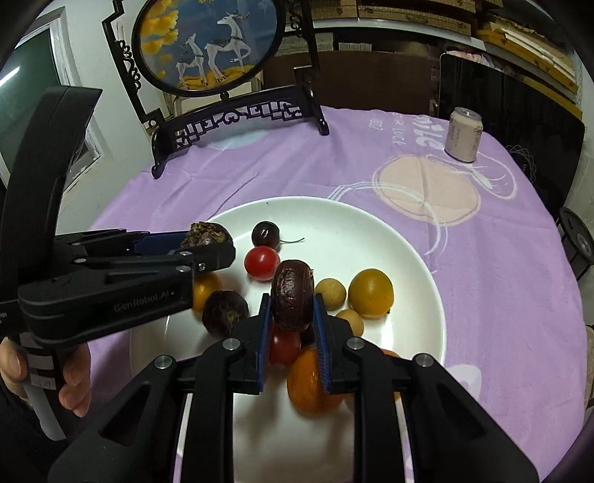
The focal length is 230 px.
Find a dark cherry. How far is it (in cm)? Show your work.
Location: (266, 234)
Edge pixels: (252, 232), (279, 236)
Apparent size = sqrt((279 - 252)^2 + (236 - 232)^2) = 27 px
True size ≈ 2.7 cm
Distance = focal length * true size / apparent size = 230 * 2.7 / 27 = 23.0 cm
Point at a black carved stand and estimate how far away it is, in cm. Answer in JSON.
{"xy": [238, 112], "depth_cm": 42.8}
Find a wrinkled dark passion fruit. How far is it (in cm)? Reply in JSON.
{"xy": [206, 233], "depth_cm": 16.2}
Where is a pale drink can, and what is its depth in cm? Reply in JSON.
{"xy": [462, 135], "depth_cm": 27.7}
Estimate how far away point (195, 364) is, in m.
0.068
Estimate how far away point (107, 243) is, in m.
0.120
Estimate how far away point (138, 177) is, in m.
0.447
